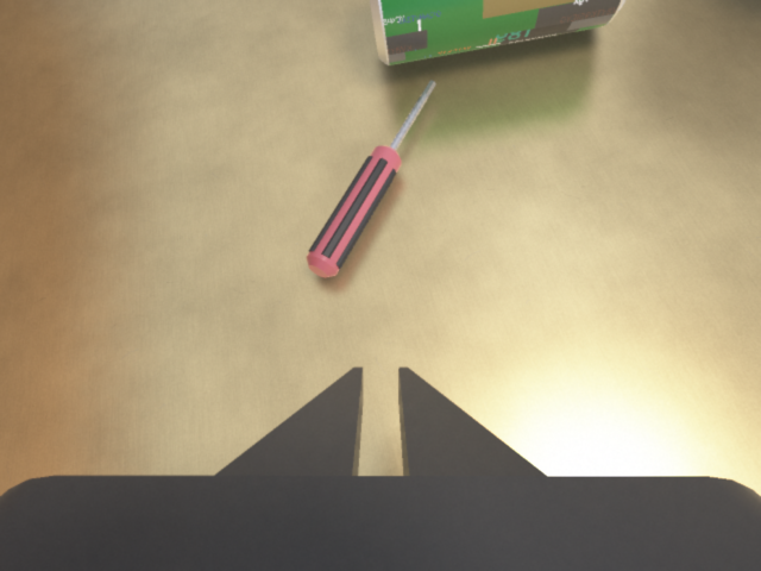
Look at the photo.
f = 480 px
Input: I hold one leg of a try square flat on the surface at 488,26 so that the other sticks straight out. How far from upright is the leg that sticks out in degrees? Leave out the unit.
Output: 81
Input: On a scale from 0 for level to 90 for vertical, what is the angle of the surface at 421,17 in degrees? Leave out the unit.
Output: 79
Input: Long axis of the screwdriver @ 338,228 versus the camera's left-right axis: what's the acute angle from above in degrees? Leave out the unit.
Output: 63
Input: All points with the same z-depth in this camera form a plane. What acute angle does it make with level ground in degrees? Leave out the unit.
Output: 28
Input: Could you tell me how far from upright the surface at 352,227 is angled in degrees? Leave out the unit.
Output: 37
